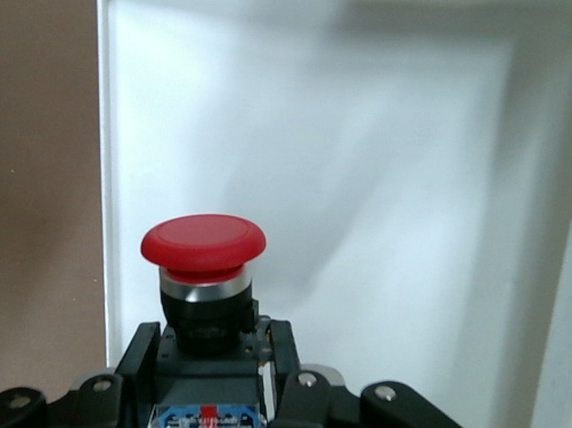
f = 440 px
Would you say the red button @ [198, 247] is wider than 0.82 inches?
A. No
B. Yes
B. Yes
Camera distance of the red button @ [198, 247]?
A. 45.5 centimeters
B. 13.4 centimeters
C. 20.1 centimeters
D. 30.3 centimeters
B. 13.4 centimeters
